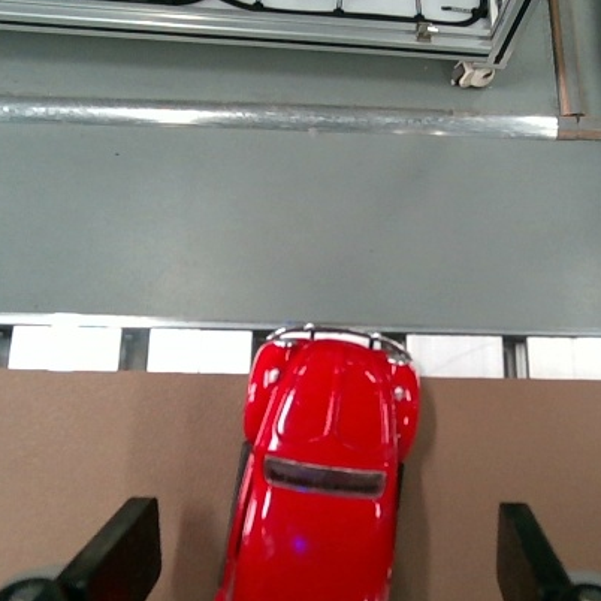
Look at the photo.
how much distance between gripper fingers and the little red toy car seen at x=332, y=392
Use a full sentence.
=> The little red toy car seen at x=332, y=392 sits 3.9 centimeters from the gripper's fingertips.
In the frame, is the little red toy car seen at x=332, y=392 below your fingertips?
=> No.
